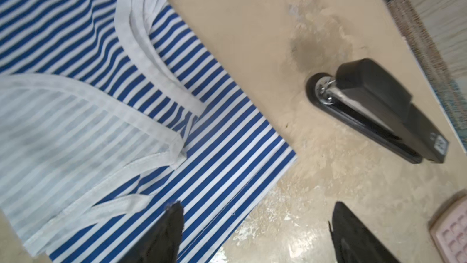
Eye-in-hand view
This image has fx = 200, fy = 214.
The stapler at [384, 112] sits 14.0cm from the gripper's fingertips.
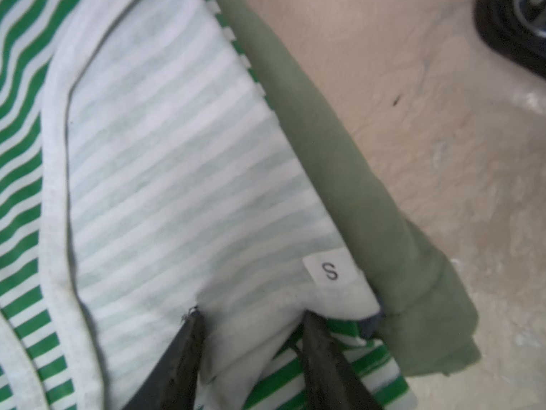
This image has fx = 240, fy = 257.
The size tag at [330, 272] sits 3.9cm from the gripper's fingertips.
